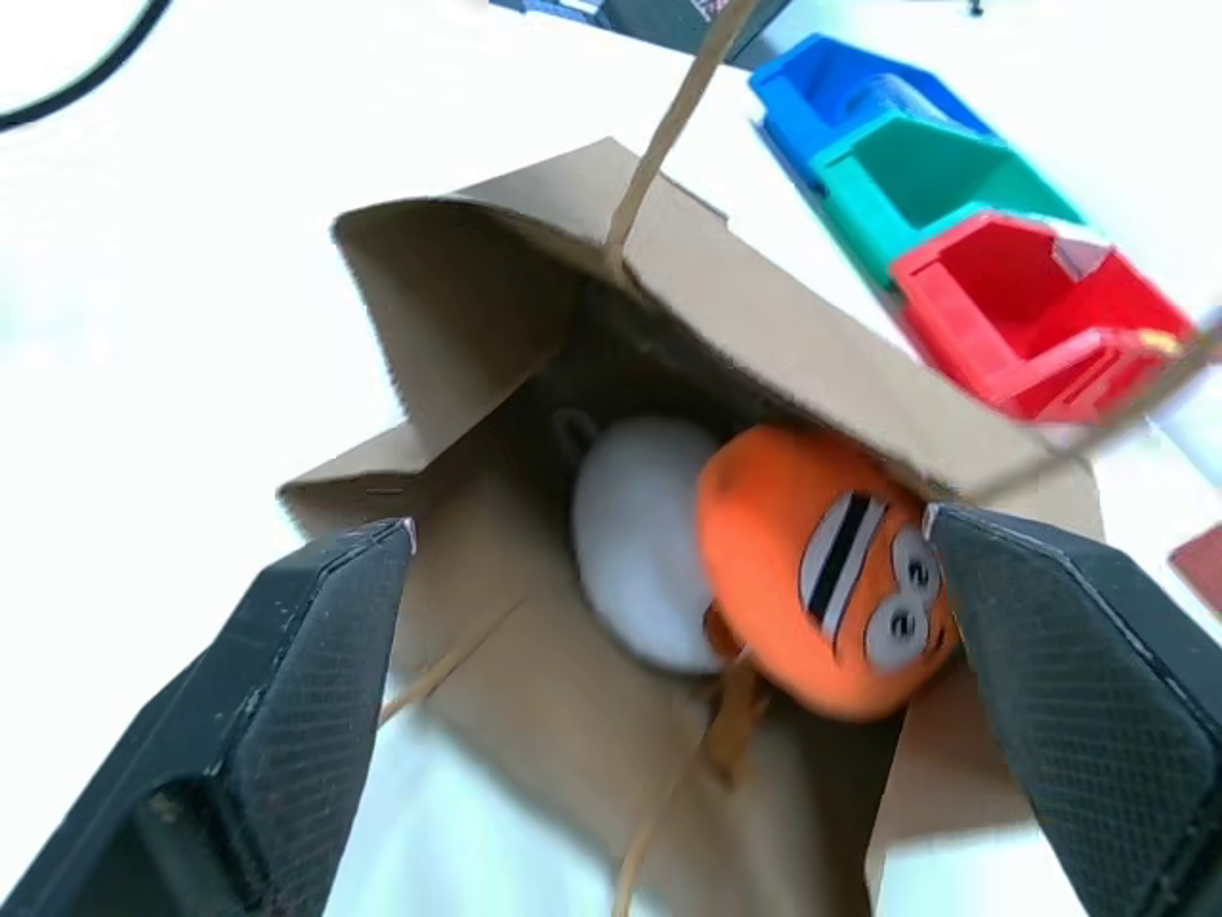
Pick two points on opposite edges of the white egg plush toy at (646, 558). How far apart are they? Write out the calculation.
True size: about 7.6 cm
Opposite edges: (644, 417), (648, 661)
Size in the image = sqrt((648 - 644)^2 + (661 - 417)^2) = 244 px
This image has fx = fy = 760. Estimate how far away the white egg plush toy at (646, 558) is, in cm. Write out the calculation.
Depth = focal length * true size / size in the image = 760 * 7.6 / 244 = 23.7 cm
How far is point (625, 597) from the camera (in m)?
0.226
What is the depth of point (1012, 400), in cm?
42.8
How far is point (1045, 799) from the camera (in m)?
0.077
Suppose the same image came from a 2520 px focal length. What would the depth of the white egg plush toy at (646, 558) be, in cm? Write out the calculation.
Depth = focal length * true size / size in the image = 2520 * 7.6 / 244 = 78.5 cm
